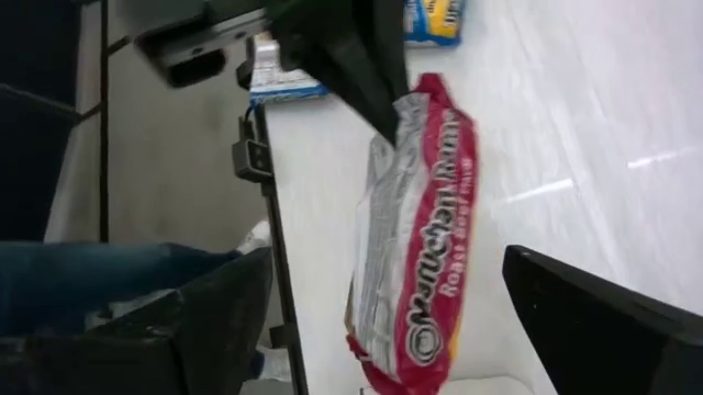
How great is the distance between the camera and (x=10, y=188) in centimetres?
179.2

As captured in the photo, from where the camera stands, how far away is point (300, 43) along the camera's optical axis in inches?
6.44

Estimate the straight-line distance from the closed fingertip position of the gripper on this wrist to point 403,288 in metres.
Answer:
0.026

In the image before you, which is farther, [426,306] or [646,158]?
[646,158]

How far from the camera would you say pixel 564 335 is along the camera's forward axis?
80 millimetres

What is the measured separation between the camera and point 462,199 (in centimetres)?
13.6

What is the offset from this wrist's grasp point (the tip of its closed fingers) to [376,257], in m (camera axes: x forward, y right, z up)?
(0.043, 0.000, -0.006)

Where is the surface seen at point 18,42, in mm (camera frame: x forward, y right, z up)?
(1922, -1829, 863)

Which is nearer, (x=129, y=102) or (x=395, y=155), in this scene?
(x=395, y=155)

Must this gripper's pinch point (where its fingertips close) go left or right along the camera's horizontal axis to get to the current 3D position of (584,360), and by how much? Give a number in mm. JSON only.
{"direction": "right", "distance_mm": 38}

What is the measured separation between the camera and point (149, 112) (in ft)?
6.006

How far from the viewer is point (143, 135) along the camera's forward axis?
71.81 inches

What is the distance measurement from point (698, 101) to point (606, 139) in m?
0.072

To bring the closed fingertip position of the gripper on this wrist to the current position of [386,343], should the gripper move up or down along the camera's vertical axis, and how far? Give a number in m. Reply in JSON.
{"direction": "down", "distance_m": 0.035}

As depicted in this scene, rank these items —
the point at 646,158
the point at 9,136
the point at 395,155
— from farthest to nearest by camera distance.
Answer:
the point at 9,136
the point at 646,158
the point at 395,155

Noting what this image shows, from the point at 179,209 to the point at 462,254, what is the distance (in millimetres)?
1715

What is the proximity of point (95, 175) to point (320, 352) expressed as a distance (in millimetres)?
2096

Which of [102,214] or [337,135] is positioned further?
[102,214]

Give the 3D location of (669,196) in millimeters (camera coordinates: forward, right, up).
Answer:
(300, 271, 2)

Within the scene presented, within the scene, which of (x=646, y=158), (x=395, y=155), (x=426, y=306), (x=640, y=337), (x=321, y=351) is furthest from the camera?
(x=321, y=351)

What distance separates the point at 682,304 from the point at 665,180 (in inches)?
4.08

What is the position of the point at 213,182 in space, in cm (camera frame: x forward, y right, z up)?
(156.4, -61.5, 7.6)

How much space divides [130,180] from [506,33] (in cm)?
194.3

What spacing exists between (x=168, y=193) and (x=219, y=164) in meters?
0.327

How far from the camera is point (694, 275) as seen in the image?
0.286 meters

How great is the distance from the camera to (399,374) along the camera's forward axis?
0.410 ft

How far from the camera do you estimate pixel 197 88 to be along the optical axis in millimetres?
1703
